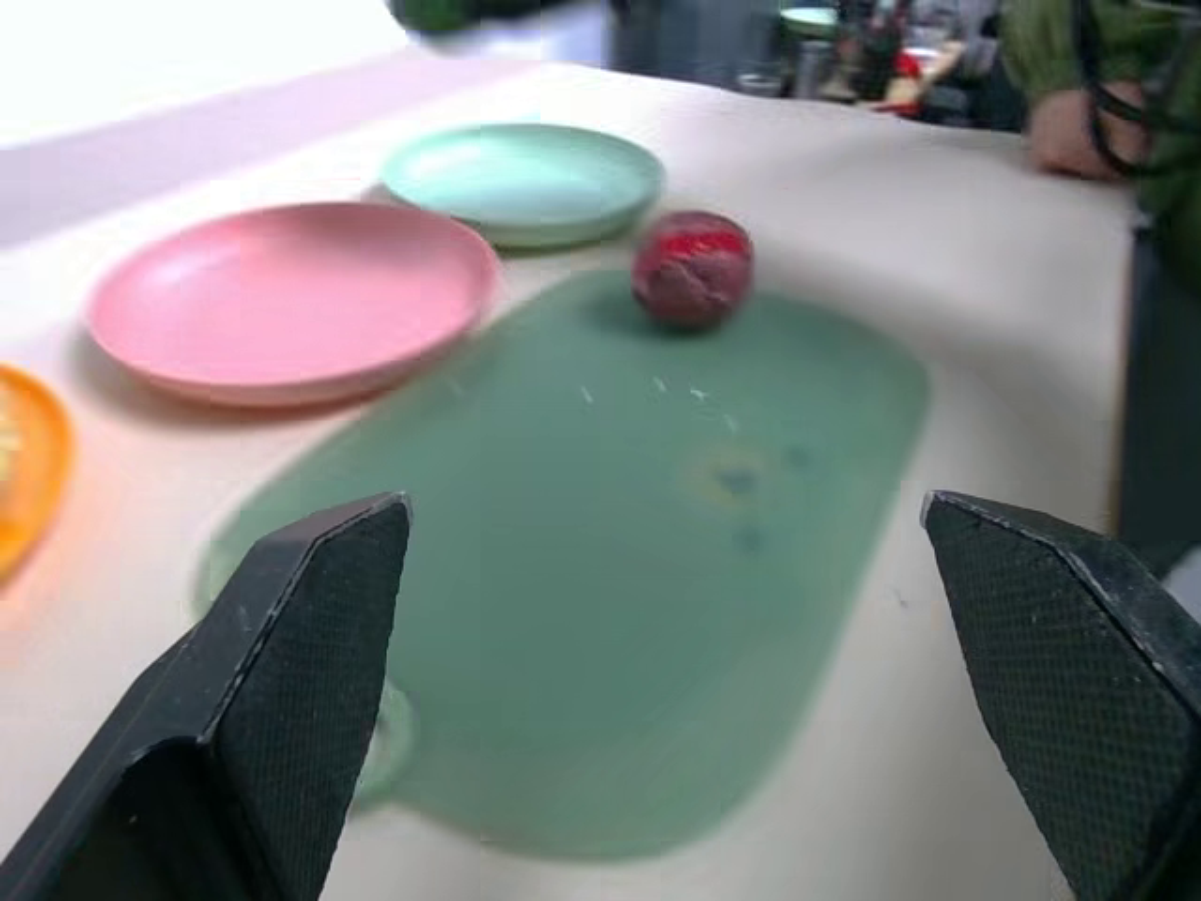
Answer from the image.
From the image, the width of the red ball is estimated at 5.5 cm.
